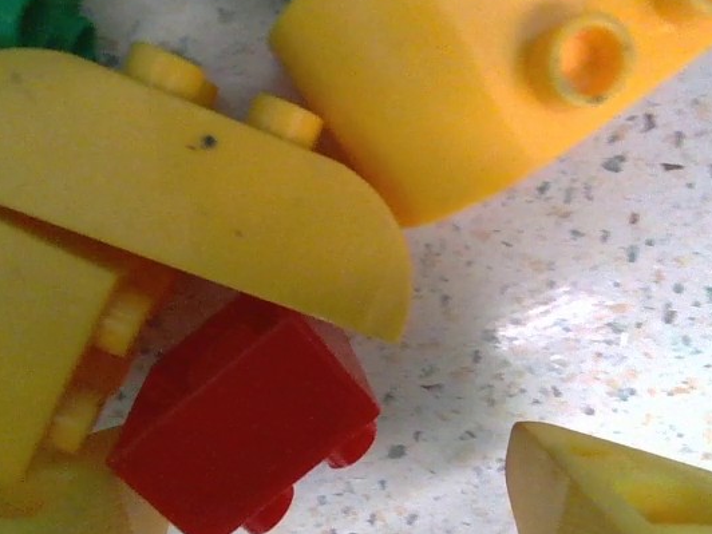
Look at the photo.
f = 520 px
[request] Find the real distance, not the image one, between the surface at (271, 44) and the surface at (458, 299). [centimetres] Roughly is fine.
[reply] 6
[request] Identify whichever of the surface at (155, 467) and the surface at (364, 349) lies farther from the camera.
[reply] surface at (364, 349)
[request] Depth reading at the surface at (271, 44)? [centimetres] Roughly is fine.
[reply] 6
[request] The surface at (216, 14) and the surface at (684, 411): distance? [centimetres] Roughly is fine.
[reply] 12
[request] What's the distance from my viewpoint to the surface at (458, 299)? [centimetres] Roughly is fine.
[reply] 10
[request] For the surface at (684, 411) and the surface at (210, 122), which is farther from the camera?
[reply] surface at (684, 411)
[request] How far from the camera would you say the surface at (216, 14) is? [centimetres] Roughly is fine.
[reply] 8
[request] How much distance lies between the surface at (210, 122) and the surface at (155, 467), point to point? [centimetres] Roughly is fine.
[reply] 4
